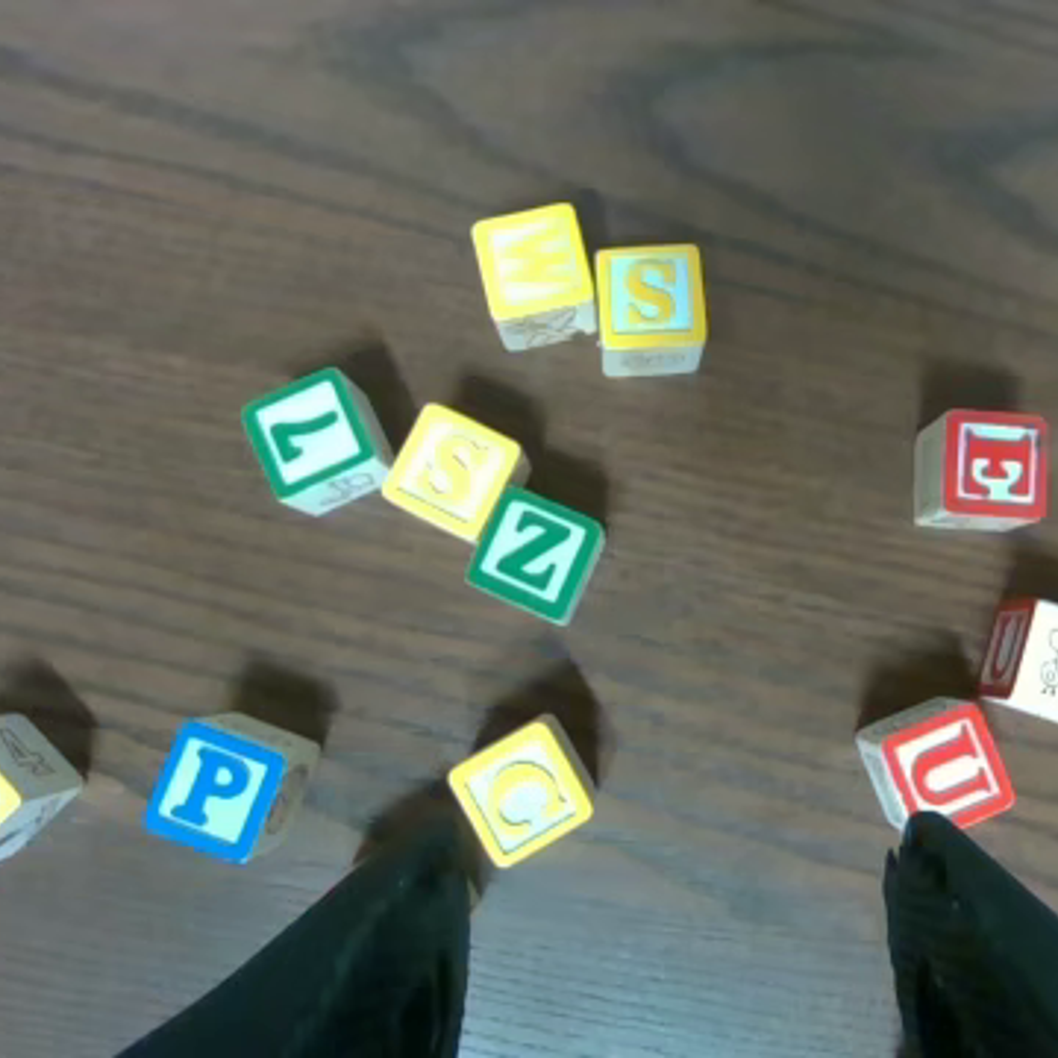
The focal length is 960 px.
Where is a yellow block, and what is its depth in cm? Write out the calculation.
Location: (524, 783)
Endpoints: (496, 741), (553, 841)
Apparent span = sqrt((553 - 496)**2 + (841 - 741)**2) = 115 px
Actual span ~ 3.0 cm
Distance from the camera = focal length * actual span / apparent span = 960 * 3.0 / 115 = 25.0 cm
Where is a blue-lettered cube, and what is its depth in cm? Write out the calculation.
Location: (236, 768)
Endpoints: (169, 761), (294, 811)
Apparent span = sqrt((294 - 169)**2 + (811 - 761)**2) = 135 px
Actual span ~ 3.5 cm
Distance from the camera = focal length * actual span / apparent span = 960 * 3.5 / 135 = 24.9 cm
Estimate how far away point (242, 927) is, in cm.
27.6
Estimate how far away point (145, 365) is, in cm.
29.5
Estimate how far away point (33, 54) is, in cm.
30.6
